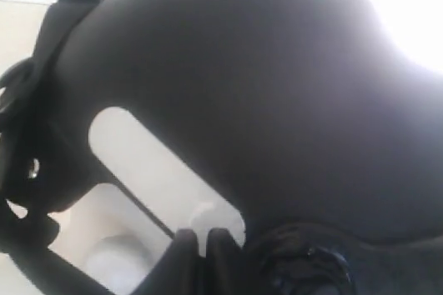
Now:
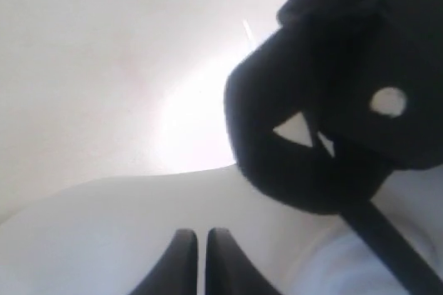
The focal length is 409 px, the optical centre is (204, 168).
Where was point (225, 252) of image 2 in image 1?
on the gripper
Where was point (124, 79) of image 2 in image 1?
hidden
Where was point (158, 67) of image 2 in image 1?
hidden
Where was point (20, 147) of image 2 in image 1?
out of view
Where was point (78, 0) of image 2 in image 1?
out of view
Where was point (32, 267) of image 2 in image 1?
out of view
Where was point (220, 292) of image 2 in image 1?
on the gripper
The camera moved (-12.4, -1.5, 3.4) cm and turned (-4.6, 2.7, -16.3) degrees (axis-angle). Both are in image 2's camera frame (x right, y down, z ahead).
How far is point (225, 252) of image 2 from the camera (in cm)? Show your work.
In image 1: it moves with the camera, so can't triangulate
Depth: about 10.0 cm
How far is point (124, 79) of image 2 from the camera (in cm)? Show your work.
In image 1: hidden, so can't triangulate
Depth: about 48.2 cm
